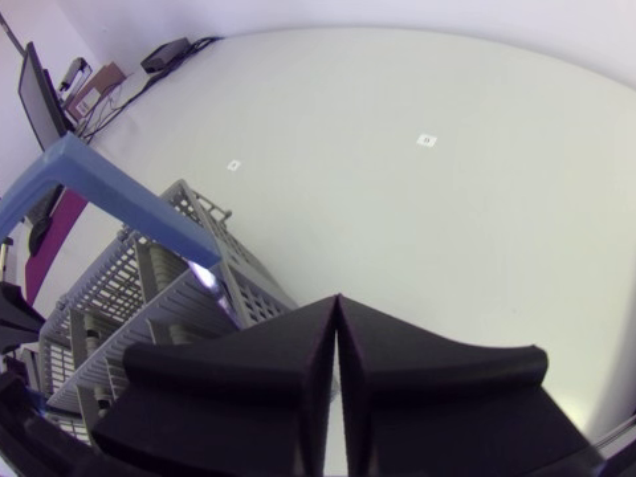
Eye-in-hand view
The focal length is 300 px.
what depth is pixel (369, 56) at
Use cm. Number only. 40.0
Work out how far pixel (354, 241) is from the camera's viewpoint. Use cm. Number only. 25.7
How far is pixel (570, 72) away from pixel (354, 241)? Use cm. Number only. 39.3
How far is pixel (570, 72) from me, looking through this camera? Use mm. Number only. 258
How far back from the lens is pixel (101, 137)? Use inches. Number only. 28.7
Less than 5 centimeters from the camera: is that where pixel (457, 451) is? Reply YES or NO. YES
